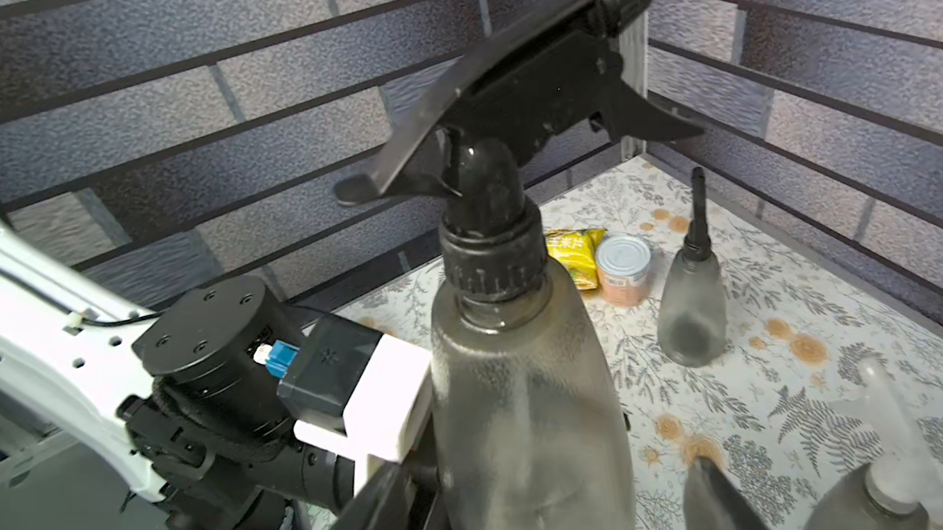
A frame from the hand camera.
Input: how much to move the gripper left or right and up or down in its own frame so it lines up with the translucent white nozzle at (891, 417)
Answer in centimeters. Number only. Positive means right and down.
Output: 23.3, 16.8
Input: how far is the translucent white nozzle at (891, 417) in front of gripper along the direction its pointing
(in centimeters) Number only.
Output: 16.9
